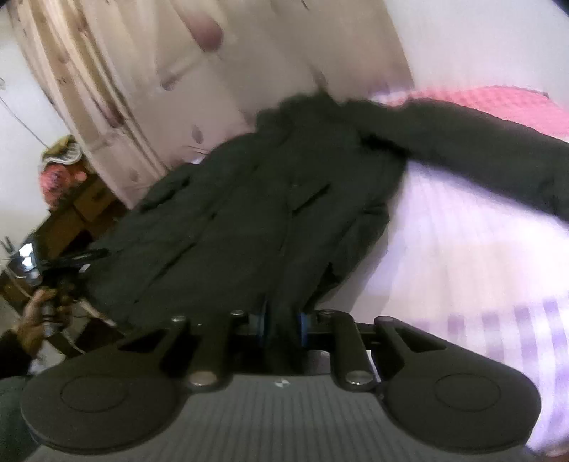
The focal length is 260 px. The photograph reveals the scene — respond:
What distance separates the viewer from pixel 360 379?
0.054m

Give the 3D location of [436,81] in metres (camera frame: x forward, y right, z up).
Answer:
(0.472, 0.366, 0.368)

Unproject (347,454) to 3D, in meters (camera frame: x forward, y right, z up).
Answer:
(0.033, 0.011, -0.037)

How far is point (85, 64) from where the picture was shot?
0.699 m

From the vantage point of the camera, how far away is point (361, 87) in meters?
0.566

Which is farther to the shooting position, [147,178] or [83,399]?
[147,178]

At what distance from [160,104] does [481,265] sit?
40.34 inches

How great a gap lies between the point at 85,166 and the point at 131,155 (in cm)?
31.5

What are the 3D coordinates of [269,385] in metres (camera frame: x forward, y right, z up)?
(0.054, -0.003, -0.034)

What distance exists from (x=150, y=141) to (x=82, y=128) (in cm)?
50.6

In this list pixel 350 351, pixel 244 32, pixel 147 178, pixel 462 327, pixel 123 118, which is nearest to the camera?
pixel 350 351

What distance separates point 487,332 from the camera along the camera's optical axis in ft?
0.452

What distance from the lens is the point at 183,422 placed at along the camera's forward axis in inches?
1.54

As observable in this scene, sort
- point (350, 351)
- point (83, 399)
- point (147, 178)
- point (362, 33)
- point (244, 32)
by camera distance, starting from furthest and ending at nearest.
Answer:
point (147, 178)
point (244, 32)
point (362, 33)
point (350, 351)
point (83, 399)

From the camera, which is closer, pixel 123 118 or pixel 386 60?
pixel 386 60

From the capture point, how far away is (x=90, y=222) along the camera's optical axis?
106.9 cm

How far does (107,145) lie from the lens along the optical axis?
106.9 centimetres

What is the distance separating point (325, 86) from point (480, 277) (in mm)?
602

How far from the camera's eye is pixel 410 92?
0.507 m

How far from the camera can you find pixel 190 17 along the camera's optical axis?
501mm

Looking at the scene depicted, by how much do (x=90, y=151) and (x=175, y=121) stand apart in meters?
0.565

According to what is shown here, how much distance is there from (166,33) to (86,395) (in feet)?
3.136

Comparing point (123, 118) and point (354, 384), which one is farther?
point (123, 118)
